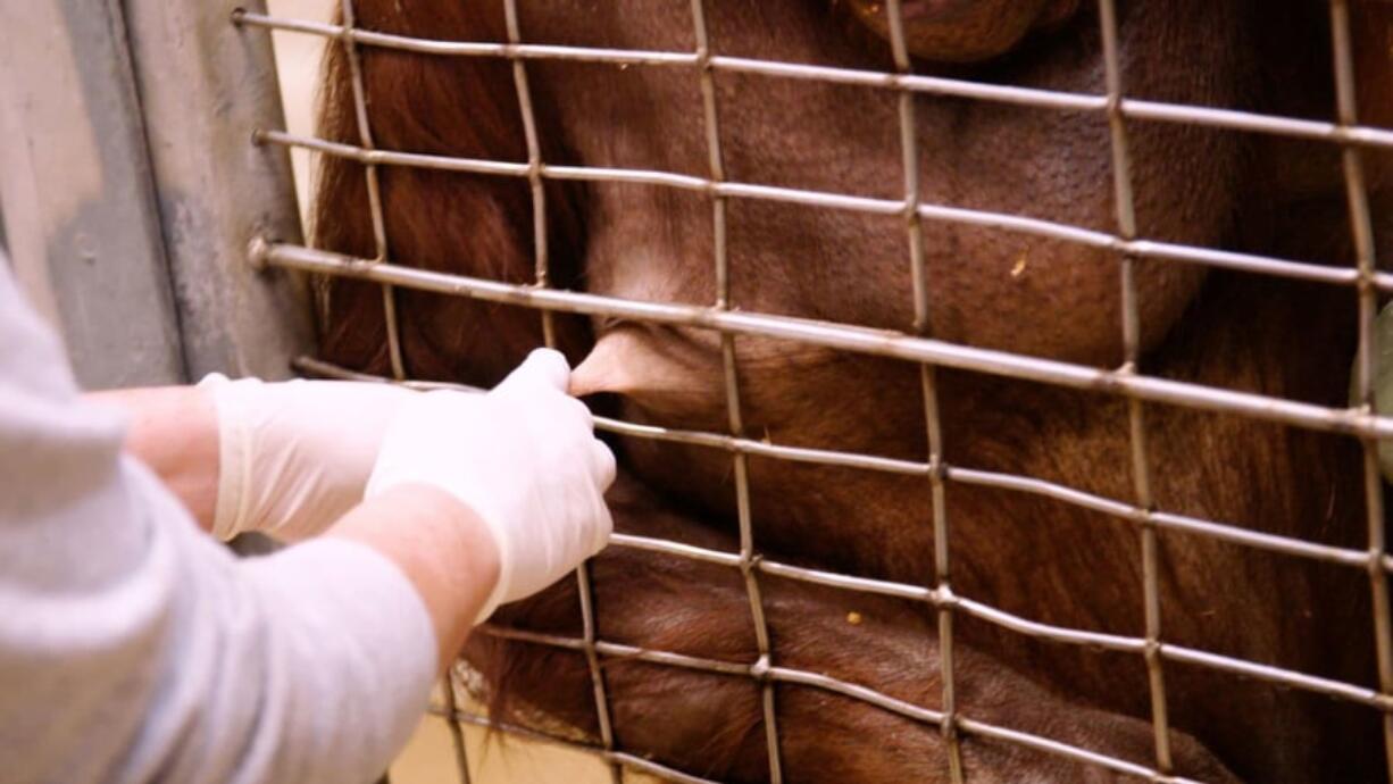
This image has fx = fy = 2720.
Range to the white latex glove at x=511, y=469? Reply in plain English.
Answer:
The range from the camera to the white latex glove at x=511, y=469 is 1.2 meters.
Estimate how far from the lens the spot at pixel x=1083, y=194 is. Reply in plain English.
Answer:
The depth of the spot at pixel x=1083, y=194 is 1.3 meters.
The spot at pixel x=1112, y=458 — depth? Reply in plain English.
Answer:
From the viewpoint of this photo, the spot at pixel x=1112, y=458 is 1.4 meters away.
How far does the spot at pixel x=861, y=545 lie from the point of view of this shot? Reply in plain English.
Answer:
The z-distance from the camera to the spot at pixel x=861, y=545 is 1.5 meters.
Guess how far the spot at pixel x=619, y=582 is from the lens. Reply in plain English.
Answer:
The distance between the lens and the spot at pixel x=619, y=582 is 1.5 meters.
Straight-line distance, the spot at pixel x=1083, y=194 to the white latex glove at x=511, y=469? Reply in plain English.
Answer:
In the real scene, the spot at pixel x=1083, y=194 and the white latex glove at x=511, y=469 are separated by 0.3 meters, point to point.
